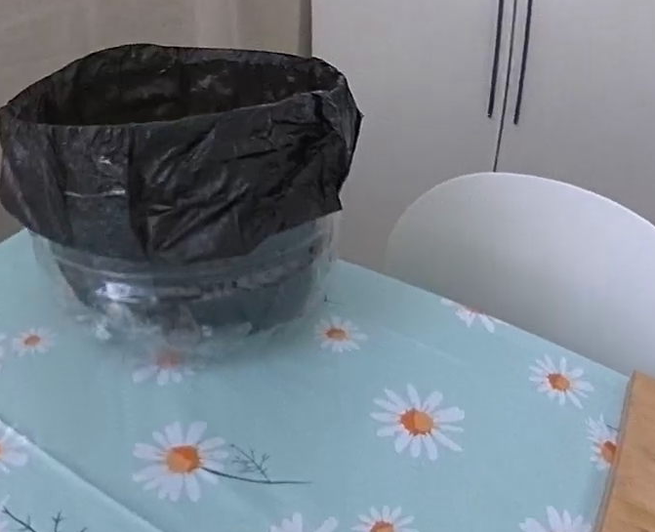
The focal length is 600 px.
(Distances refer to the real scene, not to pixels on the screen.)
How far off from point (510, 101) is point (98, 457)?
4.126ft

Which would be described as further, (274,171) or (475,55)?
(475,55)

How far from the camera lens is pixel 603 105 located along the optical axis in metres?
1.23

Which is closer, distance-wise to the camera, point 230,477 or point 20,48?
point 230,477

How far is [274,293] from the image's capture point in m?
0.39

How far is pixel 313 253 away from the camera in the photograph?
40.8 cm

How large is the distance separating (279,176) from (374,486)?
0.625 ft

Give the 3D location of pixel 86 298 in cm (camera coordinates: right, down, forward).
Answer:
(-16.9, 2.0, 40.0)

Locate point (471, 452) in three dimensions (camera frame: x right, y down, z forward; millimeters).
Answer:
(99, 117, 376)

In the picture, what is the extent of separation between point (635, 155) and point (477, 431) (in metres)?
1.11

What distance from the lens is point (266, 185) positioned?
1.105 feet

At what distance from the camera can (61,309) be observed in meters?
0.47

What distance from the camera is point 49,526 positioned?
294 millimetres

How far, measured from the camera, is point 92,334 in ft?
1.45

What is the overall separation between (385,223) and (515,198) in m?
1.05

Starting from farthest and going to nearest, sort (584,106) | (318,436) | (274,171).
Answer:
(584,106) → (318,436) → (274,171)

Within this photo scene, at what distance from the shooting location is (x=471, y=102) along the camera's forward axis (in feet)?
4.53
